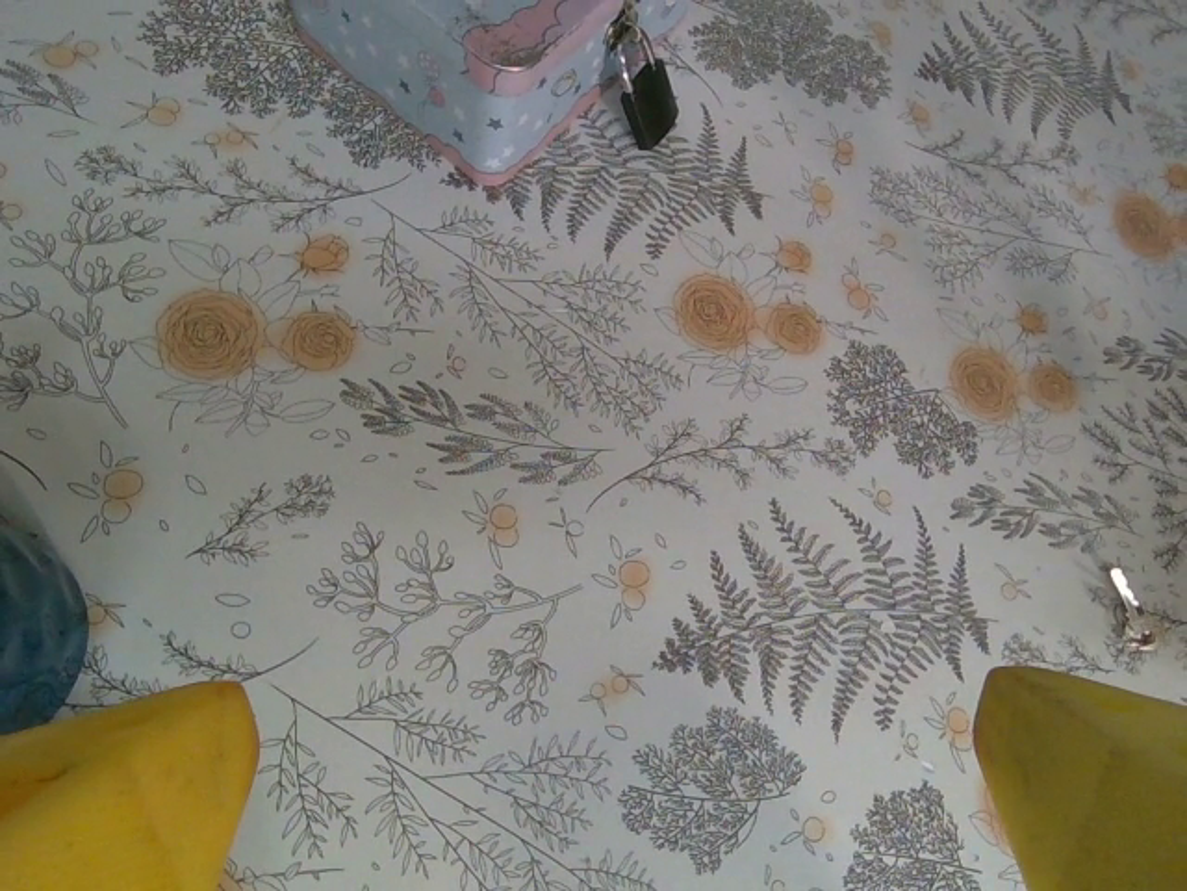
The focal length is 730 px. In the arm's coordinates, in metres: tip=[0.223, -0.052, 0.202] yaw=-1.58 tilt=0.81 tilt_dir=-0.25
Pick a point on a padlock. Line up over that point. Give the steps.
Padlock: at (650, 101)
Going straight down, the gripper lands at: (485, 702)
Offset right in the image: about 0.064 m
Offset up in the image: about 0.272 m
Image right, in the arm's axes = (cos(yaw), sin(yaw)) = (cos(-1.58), sin(-1.58)) = (-0.009, -1.000)
Image up, in the arm's axes = (-sin(yaw), cos(yaw)) = (1.000, -0.009)
Move = offset right * image right + offset up * image up = 0.064 * (-0.009, -1.000) + 0.272 * (1.000, -0.009) = (0.271, -0.066) m
Target = tip + move = (0.223, -0.052) + (0.271, -0.066) = (0.494, -0.118) m
Distance to move = sqrt(0.271^2 + (-0.066)^2) = 0.279 m
Lined up already (within 0.02 m)? 0.279 >= 0.02, so no
